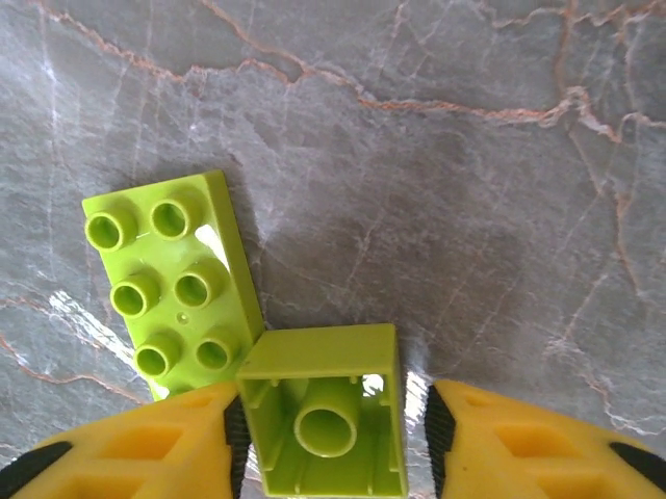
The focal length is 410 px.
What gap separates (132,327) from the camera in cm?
9.8

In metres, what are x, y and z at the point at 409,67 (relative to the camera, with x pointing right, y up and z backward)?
(0.015, 0.036, -0.082)

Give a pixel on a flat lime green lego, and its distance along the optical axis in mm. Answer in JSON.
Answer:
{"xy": [172, 282], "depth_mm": 93}

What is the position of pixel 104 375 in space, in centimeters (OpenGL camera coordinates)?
(-6.8, -3.8, -11.7)

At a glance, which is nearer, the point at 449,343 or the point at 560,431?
the point at 560,431

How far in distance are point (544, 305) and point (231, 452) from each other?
0.241 feet

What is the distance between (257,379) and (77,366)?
0.067 metres

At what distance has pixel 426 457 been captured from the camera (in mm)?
108

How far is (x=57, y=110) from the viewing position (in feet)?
0.314

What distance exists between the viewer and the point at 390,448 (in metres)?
0.086

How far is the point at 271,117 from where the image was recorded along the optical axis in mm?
89

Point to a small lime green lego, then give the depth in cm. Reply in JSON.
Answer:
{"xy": [325, 417], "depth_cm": 9.1}

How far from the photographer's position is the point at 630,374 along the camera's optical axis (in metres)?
0.093

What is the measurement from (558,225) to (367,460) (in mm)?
66

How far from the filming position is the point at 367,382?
99 mm

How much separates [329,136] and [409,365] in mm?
58

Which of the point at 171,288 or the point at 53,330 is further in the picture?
the point at 53,330

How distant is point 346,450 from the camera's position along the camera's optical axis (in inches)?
3.32
